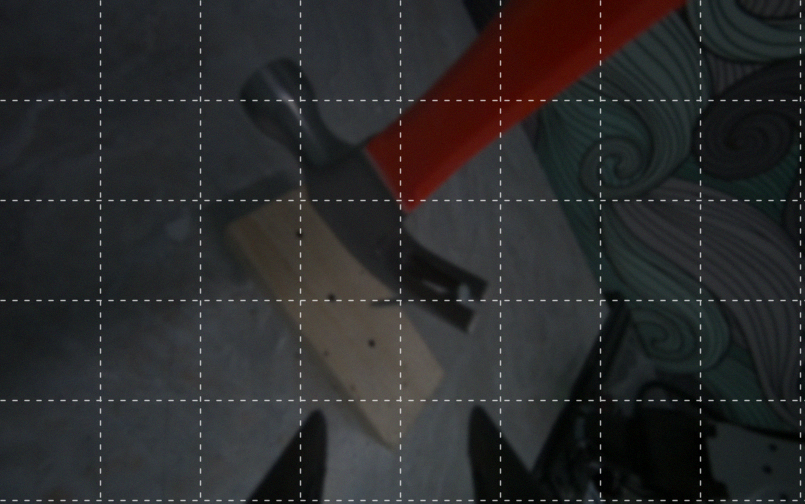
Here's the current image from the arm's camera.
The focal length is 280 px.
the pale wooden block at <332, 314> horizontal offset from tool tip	51 millimeters left
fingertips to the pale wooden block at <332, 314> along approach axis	115 millimeters
